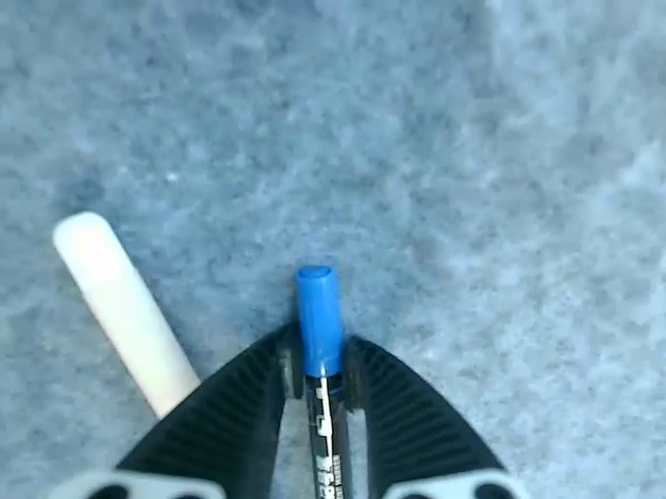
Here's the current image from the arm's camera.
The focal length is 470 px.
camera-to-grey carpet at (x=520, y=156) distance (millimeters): 120
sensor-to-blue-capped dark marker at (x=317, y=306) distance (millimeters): 118
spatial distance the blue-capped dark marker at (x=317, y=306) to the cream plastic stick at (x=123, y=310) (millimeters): 51
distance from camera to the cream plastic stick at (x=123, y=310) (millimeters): 122
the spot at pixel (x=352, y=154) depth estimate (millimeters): 120
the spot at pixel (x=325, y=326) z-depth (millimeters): 118
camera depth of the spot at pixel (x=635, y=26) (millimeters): 112
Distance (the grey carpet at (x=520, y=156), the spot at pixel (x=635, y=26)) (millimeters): 39
